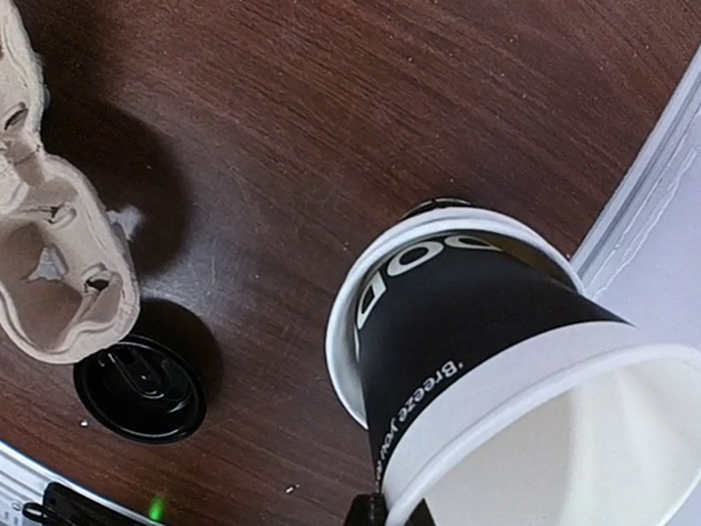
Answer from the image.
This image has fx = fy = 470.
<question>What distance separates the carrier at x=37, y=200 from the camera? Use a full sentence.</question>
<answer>The depth of the carrier at x=37, y=200 is 21.7 centimetres.</answer>
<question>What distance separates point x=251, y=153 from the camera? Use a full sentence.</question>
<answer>The depth of point x=251, y=153 is 24.6 centimetres.</answer>
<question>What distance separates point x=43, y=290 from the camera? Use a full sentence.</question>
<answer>The depth of point x=43, y=290 is 24.3 centimetres.</answer>
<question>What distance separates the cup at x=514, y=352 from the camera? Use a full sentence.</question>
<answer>The depth of the cup at x=514, y=352 is 7.8 centimetres.</answer>
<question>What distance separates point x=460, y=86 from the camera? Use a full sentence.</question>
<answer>The depth of point x=460, y=86 is 24.0 centimetres.</answer>
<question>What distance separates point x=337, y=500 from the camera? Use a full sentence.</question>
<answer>The depth of point x=337, y=500 is 33.8 centimetres.</answer>
